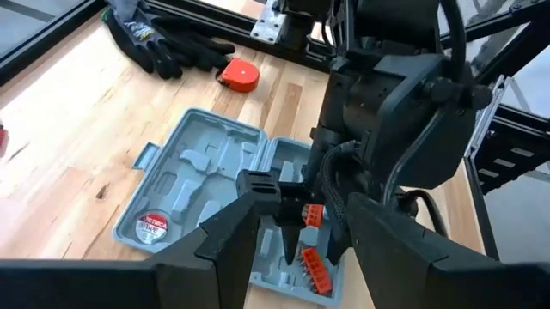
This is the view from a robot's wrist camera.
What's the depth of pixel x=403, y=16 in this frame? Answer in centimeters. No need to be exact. Somewhere near 20 cm.
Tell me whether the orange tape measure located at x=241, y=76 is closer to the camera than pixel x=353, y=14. no
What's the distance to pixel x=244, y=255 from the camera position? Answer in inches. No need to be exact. It's about 3 in away.
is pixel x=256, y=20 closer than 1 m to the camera yes
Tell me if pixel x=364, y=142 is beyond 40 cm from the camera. no
